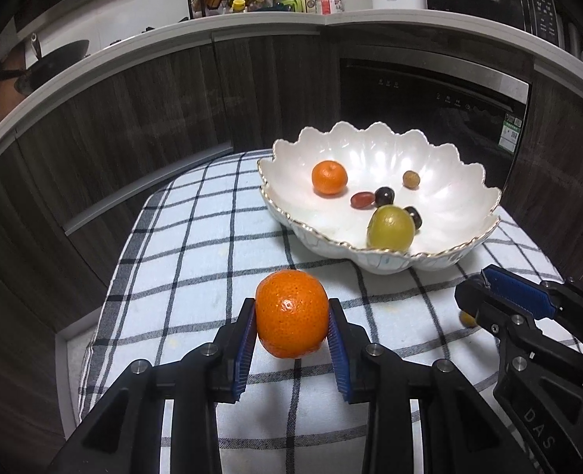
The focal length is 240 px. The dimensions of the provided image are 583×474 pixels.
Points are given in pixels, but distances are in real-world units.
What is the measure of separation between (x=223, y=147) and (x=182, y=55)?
0.31 metres

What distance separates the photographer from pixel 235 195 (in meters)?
0.34

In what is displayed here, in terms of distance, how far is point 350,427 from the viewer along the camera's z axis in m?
0.12

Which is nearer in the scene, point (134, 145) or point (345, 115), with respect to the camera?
point (134, 145)

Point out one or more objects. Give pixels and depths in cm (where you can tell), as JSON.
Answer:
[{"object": "scalloped bowl", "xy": [485, 228]}, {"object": "checked cloth", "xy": [201, 252], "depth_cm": 25.7}, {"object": "mandarin", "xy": [292, 314], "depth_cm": 9.8}]

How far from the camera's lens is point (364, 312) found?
0.19m

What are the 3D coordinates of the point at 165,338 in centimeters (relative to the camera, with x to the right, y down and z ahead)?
(-11.4, 9.1, 18.1)

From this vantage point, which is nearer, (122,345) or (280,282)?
(280,282)

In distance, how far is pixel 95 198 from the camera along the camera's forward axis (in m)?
0.49

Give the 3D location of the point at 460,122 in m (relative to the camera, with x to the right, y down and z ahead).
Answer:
(0.411, -0.283, 0.423)

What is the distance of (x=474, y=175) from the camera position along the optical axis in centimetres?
23.7

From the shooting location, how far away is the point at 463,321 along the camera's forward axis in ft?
0.54

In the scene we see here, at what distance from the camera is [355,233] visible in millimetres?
252

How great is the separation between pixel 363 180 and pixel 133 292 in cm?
33.3

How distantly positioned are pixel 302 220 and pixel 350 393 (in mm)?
206

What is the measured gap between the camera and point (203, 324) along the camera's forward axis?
19.3 cm

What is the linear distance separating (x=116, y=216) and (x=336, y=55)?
859 millimetres
